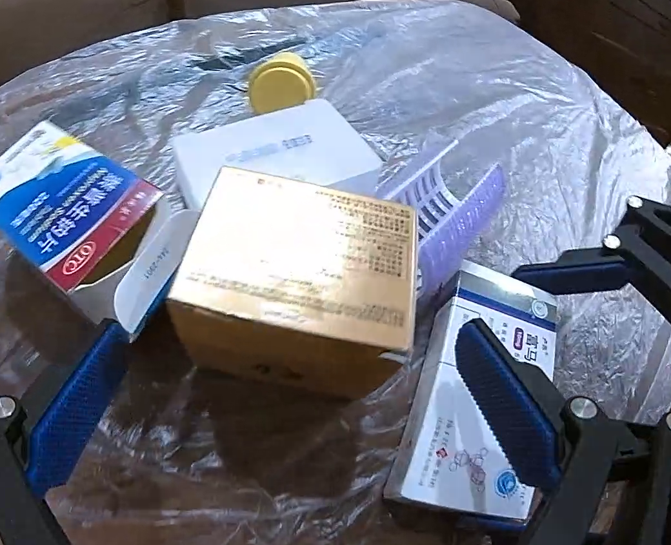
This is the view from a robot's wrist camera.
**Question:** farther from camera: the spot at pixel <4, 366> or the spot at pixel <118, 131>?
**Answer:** The spot at pixel <118, 131>

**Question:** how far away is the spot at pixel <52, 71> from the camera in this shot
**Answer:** 0.200m

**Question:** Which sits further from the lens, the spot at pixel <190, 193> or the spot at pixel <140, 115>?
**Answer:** The spot at pixel <140, 115>

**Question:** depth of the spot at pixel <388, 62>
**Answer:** 0.248m

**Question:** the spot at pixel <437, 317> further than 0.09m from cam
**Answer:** Yes

